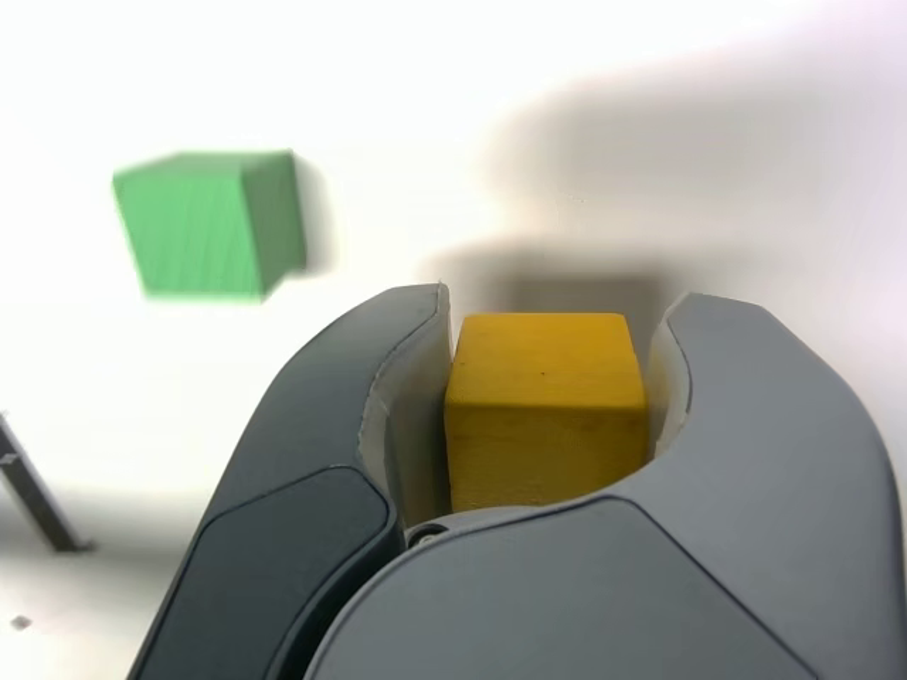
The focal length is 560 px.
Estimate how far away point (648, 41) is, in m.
0.163
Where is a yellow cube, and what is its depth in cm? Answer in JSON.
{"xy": [546, 425], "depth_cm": 10.9}
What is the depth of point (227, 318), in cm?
22.3
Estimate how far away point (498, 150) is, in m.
0.182
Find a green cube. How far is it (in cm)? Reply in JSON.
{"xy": [213, 220], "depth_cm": 16.0}
